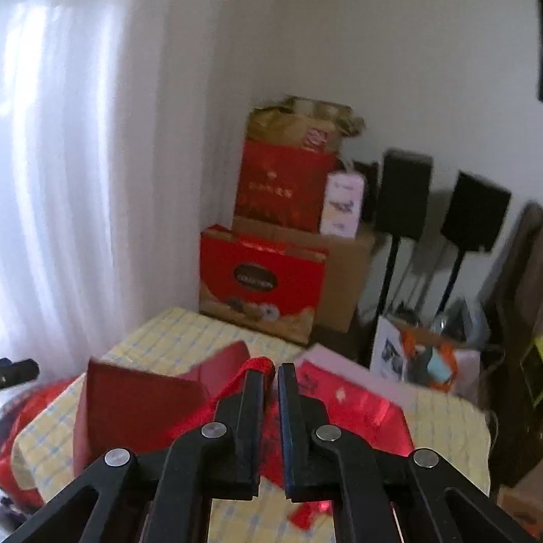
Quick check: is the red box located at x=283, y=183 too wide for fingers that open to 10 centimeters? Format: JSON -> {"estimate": true}
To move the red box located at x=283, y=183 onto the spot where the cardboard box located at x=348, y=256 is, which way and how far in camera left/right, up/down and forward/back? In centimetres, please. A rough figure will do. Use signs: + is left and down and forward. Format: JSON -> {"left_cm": -16, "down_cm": 18, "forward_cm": 1}
